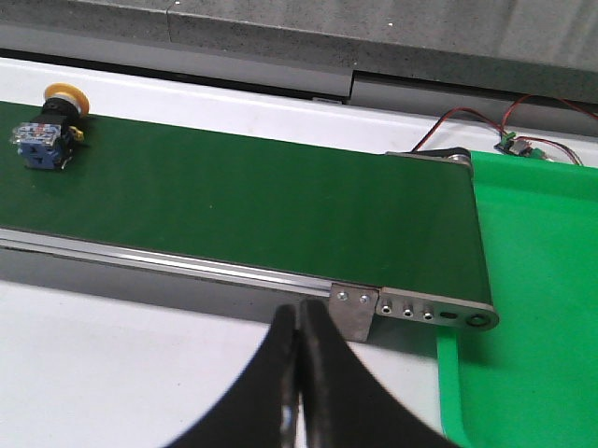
The segment joining the surface at (x=111, y=290) and the surface at (x=264, y=311) has a length of 13.1cm.
The depth of the surface at (x=421, y=367) is 35.0cm.
Checking the surface at (x=264, y=311) against the surface at (x=316, y=133), the farther from the camera turns out to be the surface at (x=316, y=133).
Of the two, the surface at (x=363, y=192) and the surface at (x=378, y=119), the farther is the surface at (x=378, y=119).
Between the surface at (x=531, y=426) and the surface at (x=111, y=290), the one that comes first in depth is the surface at (x=531, y=426).
From the surface at (x=531, y=426) to the surface at (x=421, y=367) it is 8.0cm.
